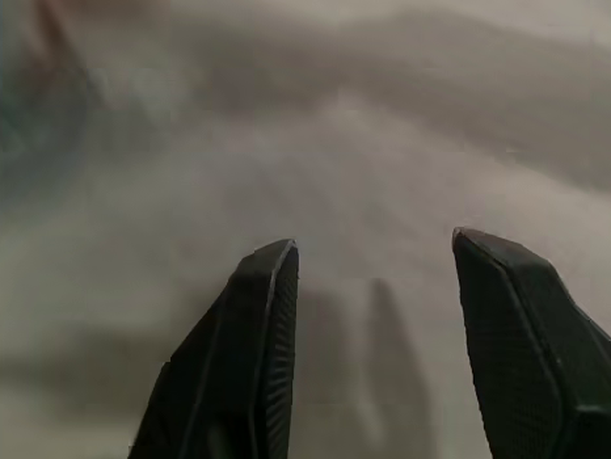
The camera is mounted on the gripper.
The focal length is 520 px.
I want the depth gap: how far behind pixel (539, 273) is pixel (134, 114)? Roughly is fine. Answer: ~13cm.
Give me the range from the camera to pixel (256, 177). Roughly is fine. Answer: ~19cm.
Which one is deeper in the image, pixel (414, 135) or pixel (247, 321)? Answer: Pixel (414, 135).
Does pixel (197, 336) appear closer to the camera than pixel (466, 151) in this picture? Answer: Yes.
